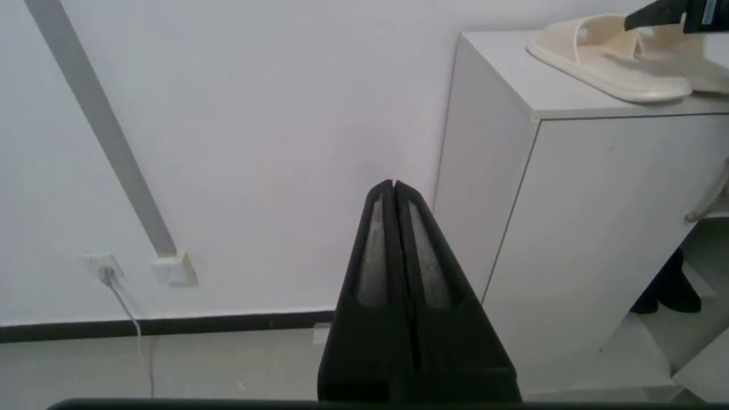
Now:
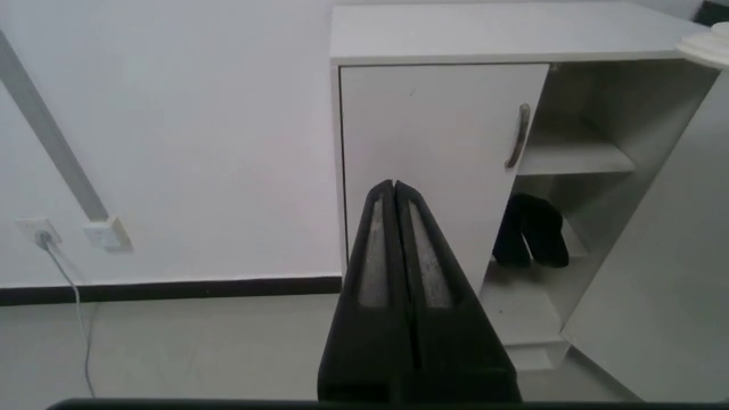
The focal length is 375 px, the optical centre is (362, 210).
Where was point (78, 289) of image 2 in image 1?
[138, 323]
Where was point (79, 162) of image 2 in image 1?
[154, 197]
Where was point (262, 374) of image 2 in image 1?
out of view
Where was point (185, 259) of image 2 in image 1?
[253, 292]
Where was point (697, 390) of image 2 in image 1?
out of view
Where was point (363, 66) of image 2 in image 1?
[571, 120]
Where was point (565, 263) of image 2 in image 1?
[698, 309]
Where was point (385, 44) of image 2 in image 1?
[584, 90]
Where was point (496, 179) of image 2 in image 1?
[668, 232]
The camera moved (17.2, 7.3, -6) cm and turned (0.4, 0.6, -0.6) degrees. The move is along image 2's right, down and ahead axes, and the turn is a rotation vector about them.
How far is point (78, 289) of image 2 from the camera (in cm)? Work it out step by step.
In image 1: (138, 323)
Lens distortion: small
Corrected for the turn = (138, 323) rotated by (-0.4, -0.6, 0.6) degrees = (131, 324)
Parallax in x = 131 - 78 = 53 px
Pixels from centre = 131 - 362 = -231 px
Depth = (focal length · move right - pixels from centre · move ahead) / parallax = (375 · 17.2 - (-231) · (-6)) / 53 = (6450 - 1386) / 53 = 5064 / 53 = 95.5 cm
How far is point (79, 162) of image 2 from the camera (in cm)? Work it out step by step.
In image 1: (154, 197)
Lens distortion: small
Corrected for the turn = (154, 197) rotated by (-0.4, -0.6, 0.6) degrees = (149, 197)
Parallax in x = 149 - 79 = 70 px
Pixels from centre = 149 - 362 = -213 px
Depth = (focal length · move right - pixels from centre · move ahead) / parallax = (375 · 17.2 - (-213) · (-6)) / 70 = (6450 - 1278) / 70 = 5172 / 70 = 73.9 cm
